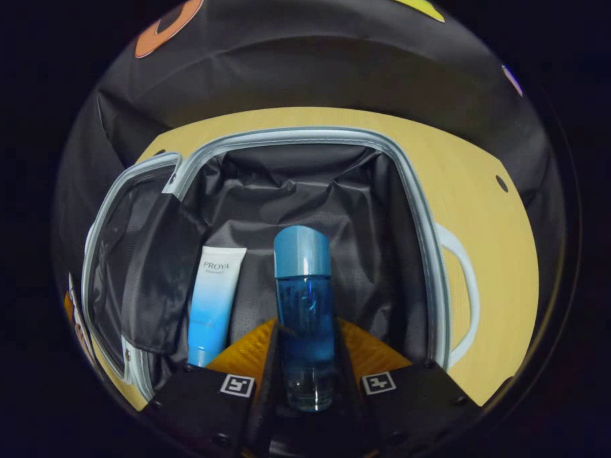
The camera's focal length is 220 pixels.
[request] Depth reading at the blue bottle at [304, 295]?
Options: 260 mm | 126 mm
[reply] 126 mm
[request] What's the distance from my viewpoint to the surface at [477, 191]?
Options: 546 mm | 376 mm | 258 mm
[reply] 258 mm
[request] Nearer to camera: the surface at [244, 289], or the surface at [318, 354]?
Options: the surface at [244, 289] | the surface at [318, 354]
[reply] the surface at [318, 354]
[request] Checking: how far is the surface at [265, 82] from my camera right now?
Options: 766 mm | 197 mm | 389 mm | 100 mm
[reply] 389 mm
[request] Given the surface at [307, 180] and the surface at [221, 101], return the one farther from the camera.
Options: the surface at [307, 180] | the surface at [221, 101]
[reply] the surface at [221, 101]
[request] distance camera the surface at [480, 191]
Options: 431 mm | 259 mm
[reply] 259 mm
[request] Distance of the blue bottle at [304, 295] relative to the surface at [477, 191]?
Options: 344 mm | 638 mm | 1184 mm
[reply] 344 mm
